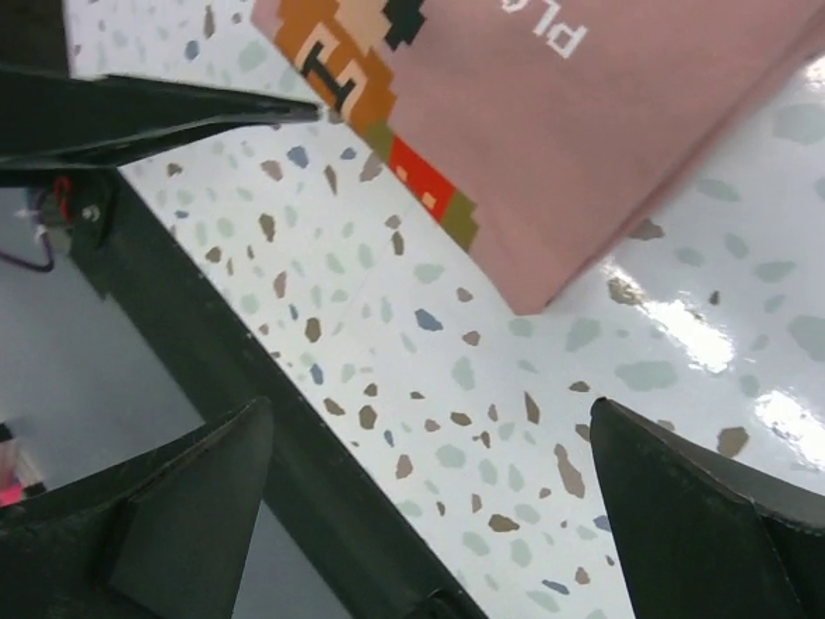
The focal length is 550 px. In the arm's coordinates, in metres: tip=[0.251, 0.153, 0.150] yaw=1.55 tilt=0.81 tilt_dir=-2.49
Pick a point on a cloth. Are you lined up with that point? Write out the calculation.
Cloth: at (541, 122)
Spot straight below the gripper: (596, 313)
Gap right in the image ≈ -0.021 m
Gap up in the image ≈ 0.086 m
Image right, in the arm's axes = (cos(yaw), sin(yaw)) = (cos(1.55), sin(1.55)) = (0.021, 1.000)
Image up, in the arm's axes = (-sin(yaw), cos(yaw)) = (-1.000, 0.021)
Move = gap right * image right + gap up * image up = -0.021 * (0.021, 1.000) + 0.086 * (-1.000, 0.021) = (-0.086, -0.019) m
Target = tip + move = (0.251, 0.153) + (-0.086, -0.019) = (0.165, 0.134) m
Length of the move = sqrt((-0.086)^2 + (-0.019)^2) = 0.088 m
Lined up (within 0.02 m)? 0.088 >= 0.02, so no
